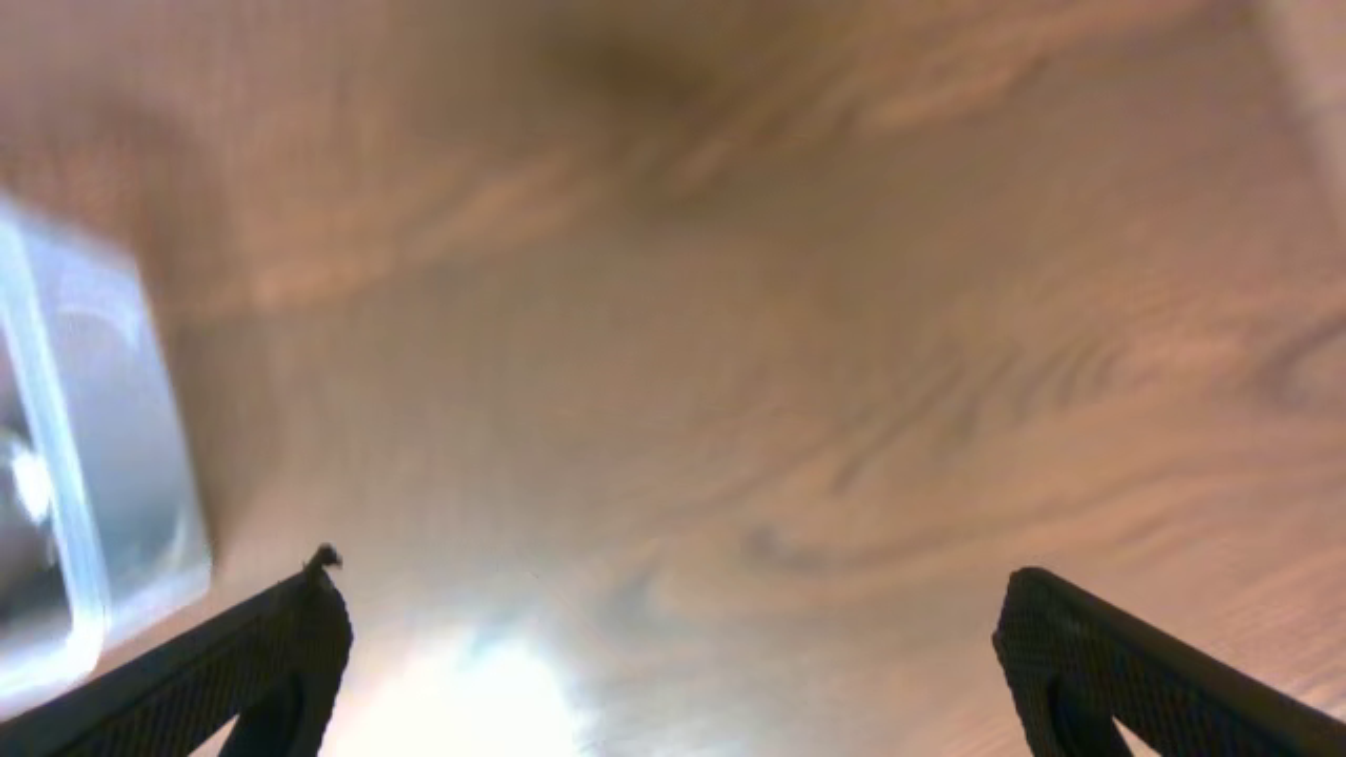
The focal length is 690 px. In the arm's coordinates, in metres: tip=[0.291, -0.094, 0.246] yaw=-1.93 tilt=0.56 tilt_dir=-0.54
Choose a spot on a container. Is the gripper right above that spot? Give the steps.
Container: pixel (106, 549)
Where the gripper would land: (613, 503)
Offset right in the image ≈ -0.186 m
Offset up in the image ≈ -0.012 m
Image right, in the arm's axes = (cos(yaw), sin(yaw)) = (cos(-1.93), sin(-1.93)) = (-0.352, -0.936)
Image up, in the arm's axes = (-sin(yaw), cos(yaw)) = (0.936, -0.352)
Move = offset right × image right + offset up × image up = -0.186 × (-0.352, -0.936) + (-0.012) × (0.936, -0.352) = (0.054, 0.178) m
New position = tip + move = (0.291, -0.094) + (0.054, 0.178) = (0.345, 0.084) m
Length of the move = √(0.054² + 0.178²) = 0.186 m
Lined up (within 0.02 m)? 0.186 ≥ 0.02, so no
